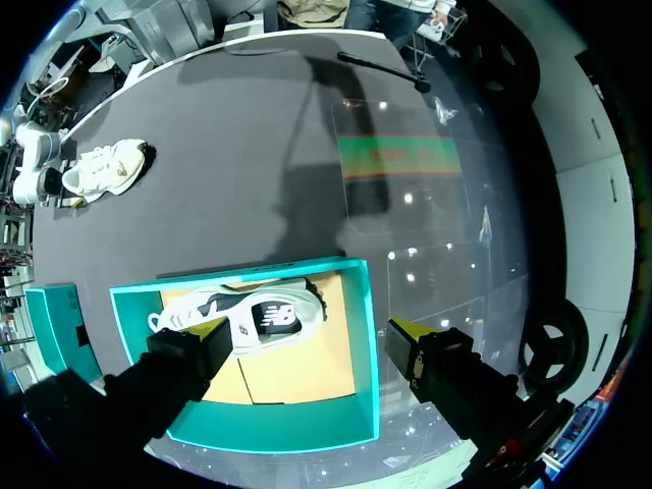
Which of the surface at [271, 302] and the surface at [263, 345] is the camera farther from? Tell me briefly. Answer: The surface at [271, 302], by depth.
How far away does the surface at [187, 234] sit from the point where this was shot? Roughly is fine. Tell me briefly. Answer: I'd estimate 35 centimeters.
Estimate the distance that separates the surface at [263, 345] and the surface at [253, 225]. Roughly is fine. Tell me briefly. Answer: I get 20 centimeters.
